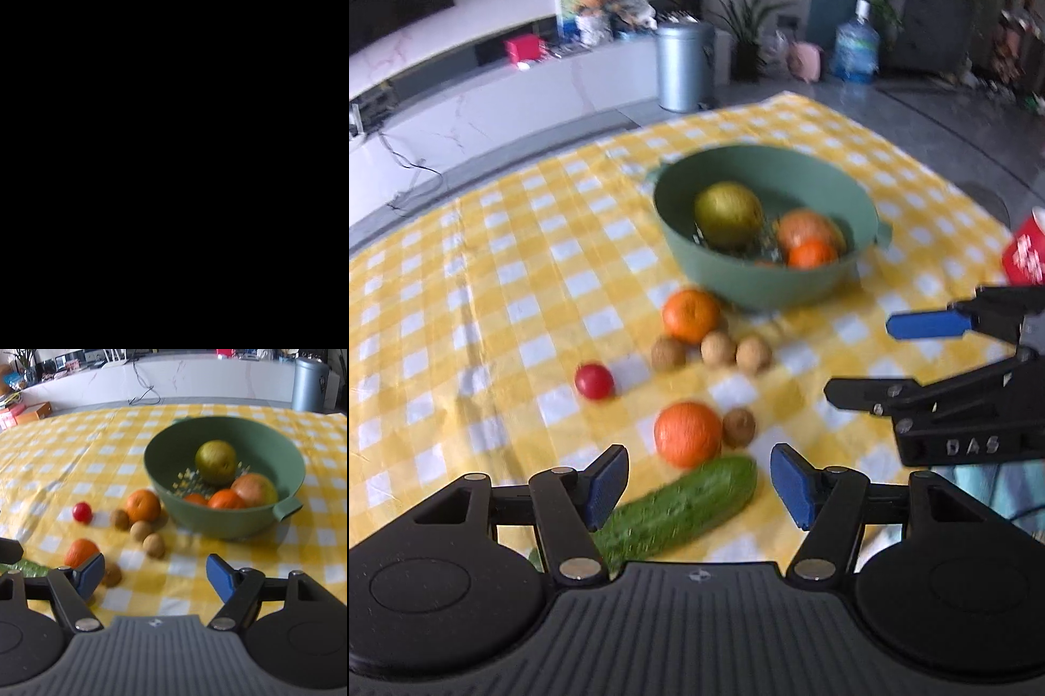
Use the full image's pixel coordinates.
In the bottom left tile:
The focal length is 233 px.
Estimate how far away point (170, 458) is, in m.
0.327
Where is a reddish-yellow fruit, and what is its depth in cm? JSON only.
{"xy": [254, 490], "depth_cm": 24.1}
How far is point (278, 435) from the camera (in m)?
0.280
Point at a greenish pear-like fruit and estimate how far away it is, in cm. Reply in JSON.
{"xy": [216, 463], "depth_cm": 29.1}
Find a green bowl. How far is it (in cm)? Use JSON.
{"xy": [216, 522], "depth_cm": 21.7}
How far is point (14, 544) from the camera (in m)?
0.144
